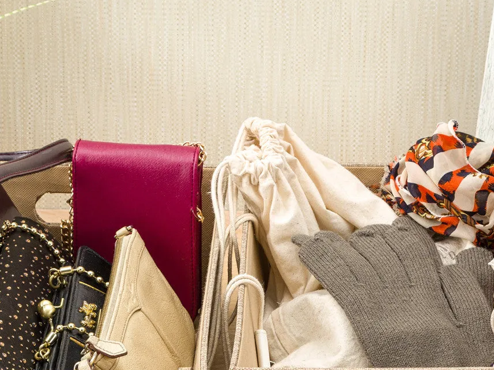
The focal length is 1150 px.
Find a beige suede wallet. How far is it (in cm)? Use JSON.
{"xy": [139, 318], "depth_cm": 87.9}
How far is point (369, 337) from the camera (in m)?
0.883
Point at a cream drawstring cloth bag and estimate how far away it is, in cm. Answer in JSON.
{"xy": [273, 218], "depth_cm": 97.6}
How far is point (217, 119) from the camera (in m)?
1.234
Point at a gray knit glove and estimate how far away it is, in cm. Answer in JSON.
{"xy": [408, 303], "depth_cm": 91.3}
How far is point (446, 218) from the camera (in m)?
1.007
